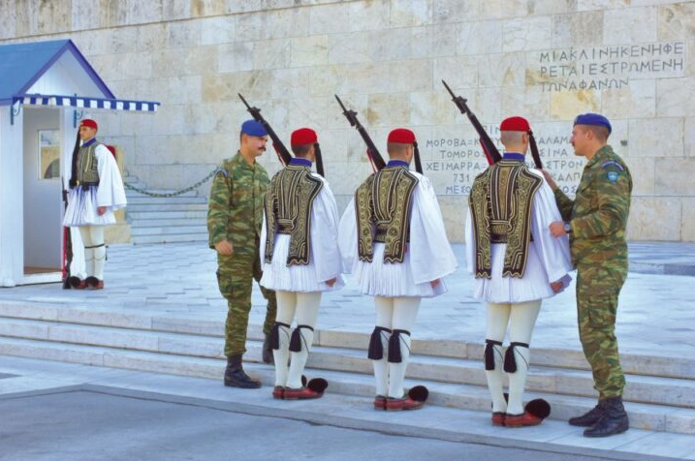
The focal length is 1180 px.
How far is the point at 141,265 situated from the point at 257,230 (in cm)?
719

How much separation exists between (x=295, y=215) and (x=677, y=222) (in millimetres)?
10654

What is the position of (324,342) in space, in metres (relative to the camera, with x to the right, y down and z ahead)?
(-0.18, 0.87, 9.23)

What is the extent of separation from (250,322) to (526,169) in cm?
354

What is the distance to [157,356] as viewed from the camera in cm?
974

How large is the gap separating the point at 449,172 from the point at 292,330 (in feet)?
36.6

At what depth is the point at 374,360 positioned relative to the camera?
7.70 meters

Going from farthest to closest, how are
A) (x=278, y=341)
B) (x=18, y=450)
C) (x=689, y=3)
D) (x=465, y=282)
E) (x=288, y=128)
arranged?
(x=288, y=128) → (x=689, y=3) → (x=465, y=282) → (x=278, y=341) → (x=18, y=450)

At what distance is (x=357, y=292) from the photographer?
12328mm

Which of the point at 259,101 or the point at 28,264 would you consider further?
the point at 259,101

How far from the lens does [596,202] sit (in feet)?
22.6

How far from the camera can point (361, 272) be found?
308 inches

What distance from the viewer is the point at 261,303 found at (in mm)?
11341

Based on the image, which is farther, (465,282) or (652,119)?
(652,119)

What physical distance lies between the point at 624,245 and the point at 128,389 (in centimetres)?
382

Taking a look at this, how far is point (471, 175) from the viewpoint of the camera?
19.1 metres

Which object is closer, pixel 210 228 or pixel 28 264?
pixel 210 228

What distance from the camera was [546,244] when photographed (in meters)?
7.07

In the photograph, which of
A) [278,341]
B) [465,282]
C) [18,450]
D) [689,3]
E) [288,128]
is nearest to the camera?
[18,450]

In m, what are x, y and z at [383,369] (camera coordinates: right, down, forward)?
(0.23, 0.91, 7.70)

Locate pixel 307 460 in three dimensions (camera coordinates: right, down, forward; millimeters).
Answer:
(-212, 1225, 6284)

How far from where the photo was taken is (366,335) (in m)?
8.99

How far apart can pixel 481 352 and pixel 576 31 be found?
1076cm
